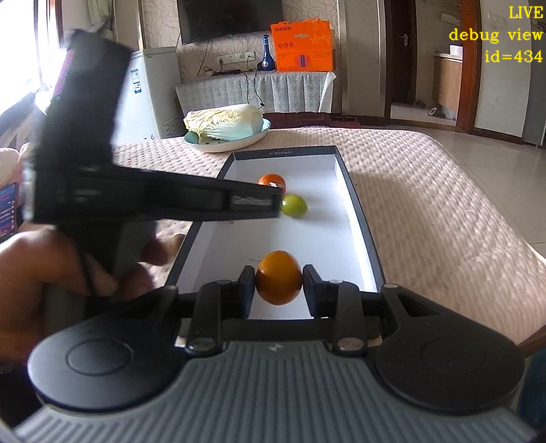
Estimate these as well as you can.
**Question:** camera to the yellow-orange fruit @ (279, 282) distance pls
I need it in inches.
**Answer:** 5.2 inches

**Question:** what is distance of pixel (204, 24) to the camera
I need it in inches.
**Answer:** 66.3 inches

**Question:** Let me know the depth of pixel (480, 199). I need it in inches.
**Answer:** 12.1 inches

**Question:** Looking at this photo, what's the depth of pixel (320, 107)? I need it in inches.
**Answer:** 65.9 inches

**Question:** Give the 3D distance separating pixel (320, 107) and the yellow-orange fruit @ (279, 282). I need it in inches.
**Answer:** 68.7 inches

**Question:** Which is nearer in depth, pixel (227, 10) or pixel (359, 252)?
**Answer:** pixel (359, 252)

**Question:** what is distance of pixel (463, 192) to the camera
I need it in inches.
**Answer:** 12.9 inches

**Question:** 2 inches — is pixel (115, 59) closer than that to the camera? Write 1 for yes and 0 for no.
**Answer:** 0

